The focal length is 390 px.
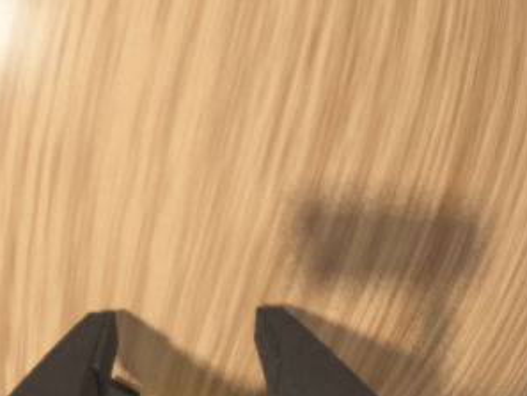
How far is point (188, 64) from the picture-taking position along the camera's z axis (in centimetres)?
9.6

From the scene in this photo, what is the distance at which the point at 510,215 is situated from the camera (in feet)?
0.445

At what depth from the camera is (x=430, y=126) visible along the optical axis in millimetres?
117

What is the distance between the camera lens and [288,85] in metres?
0.104

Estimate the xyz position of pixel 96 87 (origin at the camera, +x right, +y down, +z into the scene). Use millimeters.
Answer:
(-42, -30, 92)

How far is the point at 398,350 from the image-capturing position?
0.450ft

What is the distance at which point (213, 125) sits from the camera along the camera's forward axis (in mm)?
102

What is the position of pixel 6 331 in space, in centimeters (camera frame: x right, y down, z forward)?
(-8.2, 4.1, 9.9)

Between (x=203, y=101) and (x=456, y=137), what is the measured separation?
8.4cm

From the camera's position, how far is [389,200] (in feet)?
0.393

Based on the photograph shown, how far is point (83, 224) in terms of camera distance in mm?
99

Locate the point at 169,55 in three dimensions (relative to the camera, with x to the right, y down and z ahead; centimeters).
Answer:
(-2.3, -3.7, 9.5)

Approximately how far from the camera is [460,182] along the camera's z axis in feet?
0.411
